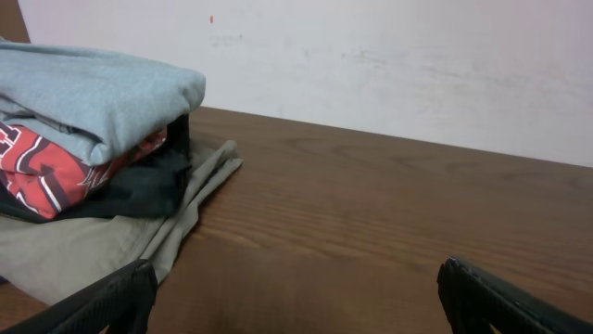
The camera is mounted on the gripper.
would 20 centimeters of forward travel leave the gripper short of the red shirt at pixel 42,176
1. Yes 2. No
2
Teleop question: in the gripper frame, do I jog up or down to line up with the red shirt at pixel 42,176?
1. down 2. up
1
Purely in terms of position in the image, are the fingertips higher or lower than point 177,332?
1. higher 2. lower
1
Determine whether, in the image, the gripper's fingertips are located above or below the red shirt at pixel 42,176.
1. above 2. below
2
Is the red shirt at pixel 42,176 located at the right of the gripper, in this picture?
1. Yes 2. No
2
